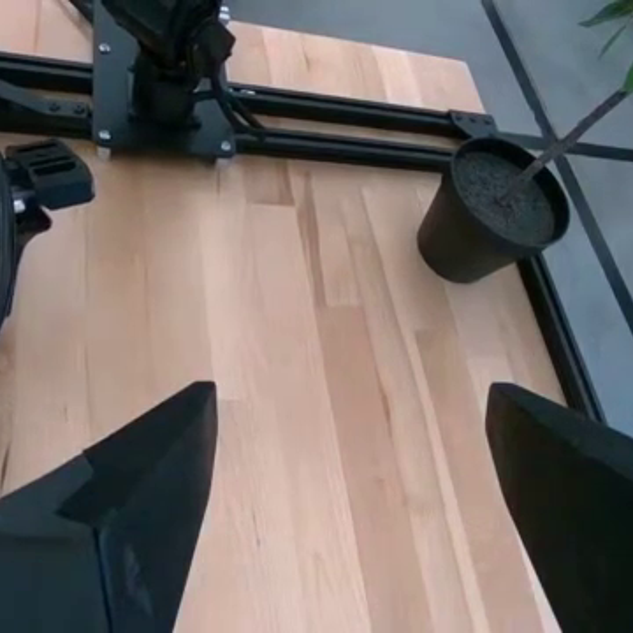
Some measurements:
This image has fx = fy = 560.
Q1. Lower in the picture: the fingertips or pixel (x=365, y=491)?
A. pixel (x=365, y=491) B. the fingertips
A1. A

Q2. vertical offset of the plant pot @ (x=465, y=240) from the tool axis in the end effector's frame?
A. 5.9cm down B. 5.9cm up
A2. A

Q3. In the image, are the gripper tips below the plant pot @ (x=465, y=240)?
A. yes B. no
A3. A

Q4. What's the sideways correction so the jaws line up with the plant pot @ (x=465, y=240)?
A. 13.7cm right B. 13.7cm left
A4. A

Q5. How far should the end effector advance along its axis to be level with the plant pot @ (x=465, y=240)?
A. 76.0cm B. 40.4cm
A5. B

